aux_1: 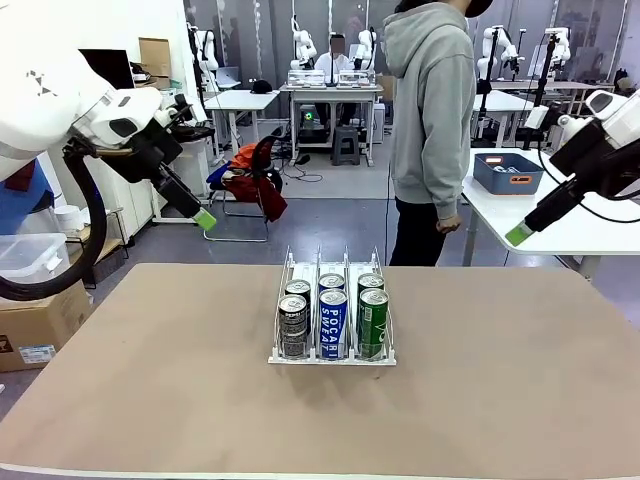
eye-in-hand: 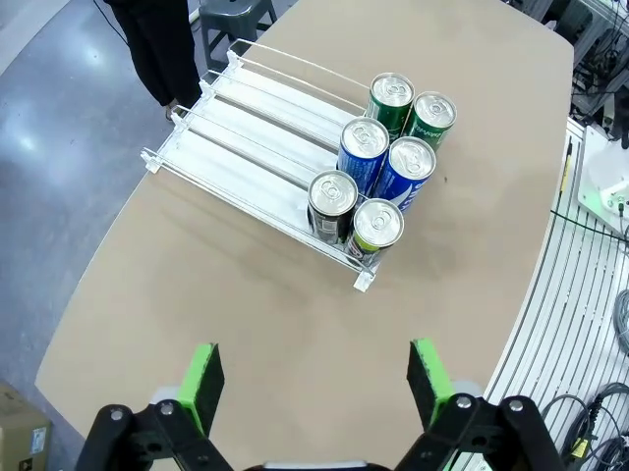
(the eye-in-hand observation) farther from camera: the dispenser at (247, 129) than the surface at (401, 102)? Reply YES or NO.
YES

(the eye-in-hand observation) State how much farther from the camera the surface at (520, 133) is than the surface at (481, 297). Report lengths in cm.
7.3

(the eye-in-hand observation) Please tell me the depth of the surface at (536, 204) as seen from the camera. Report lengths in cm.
49.1

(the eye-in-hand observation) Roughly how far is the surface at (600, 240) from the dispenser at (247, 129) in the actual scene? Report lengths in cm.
76.8

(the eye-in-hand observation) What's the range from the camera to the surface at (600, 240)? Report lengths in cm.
60.8

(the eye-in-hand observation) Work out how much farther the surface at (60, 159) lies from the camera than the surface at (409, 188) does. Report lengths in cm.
115.4

